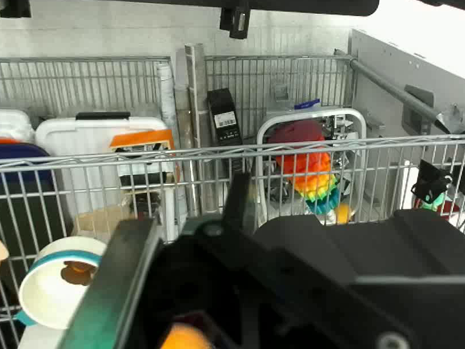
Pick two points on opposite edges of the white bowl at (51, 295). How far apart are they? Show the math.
True span ~ 12.8 cm
Edge pixels: (36, 322), (78, 236)
Span in the image = sqrt((78 - 36)**2 + (322 - 236)**2) = 96 px
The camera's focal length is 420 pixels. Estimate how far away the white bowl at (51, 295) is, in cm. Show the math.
Depth = focal length * true span / span in the image = 420 * 12.8 / 96 = 56.0 cm
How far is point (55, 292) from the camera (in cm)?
60.1
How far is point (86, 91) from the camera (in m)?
1.125
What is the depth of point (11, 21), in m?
1.040
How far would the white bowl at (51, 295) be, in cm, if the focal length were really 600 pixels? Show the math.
Depth = focal length * true span / span in the image = 600 * 12.8 / 96 = 80.0 cm
